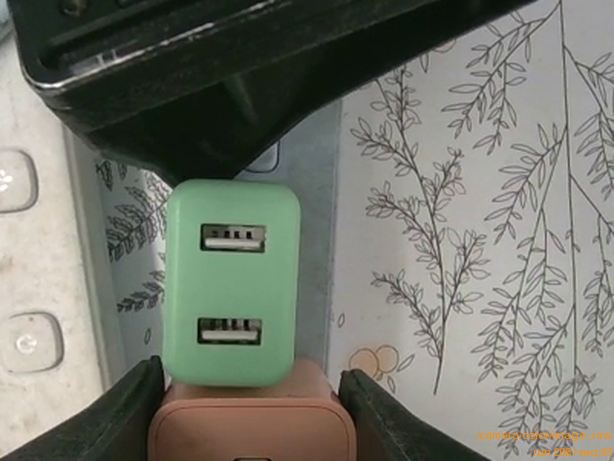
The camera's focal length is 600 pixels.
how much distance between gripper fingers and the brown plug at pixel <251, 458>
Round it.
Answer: 3 cm
